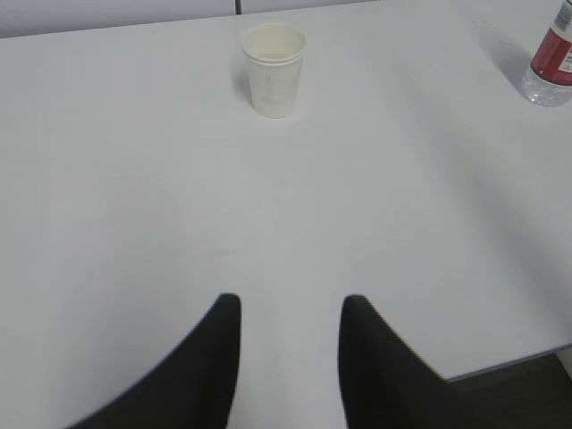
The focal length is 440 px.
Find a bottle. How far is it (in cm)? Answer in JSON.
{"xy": [547, 82], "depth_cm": 52.3}
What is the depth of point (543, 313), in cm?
36.8
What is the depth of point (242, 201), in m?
0.44
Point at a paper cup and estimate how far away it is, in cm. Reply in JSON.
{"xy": [273, 45], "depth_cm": 50.6}
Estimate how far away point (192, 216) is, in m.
0.43
